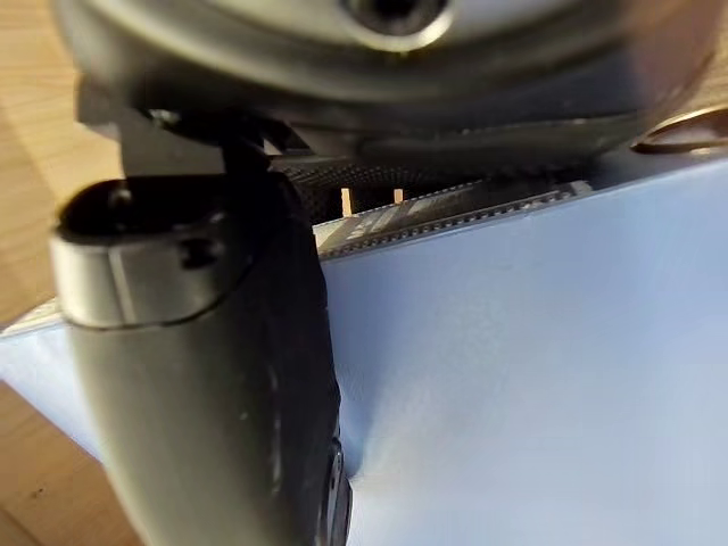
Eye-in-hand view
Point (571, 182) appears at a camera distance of 66 millimeters.
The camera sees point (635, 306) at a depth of 66 millimeters.
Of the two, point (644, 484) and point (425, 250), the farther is point (644, 484).
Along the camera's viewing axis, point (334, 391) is 78 millimeters out.
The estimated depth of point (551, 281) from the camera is 66 millimeters.
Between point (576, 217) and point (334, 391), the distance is 60 millimeters.
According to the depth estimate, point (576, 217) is 61 millimeters from the camera.
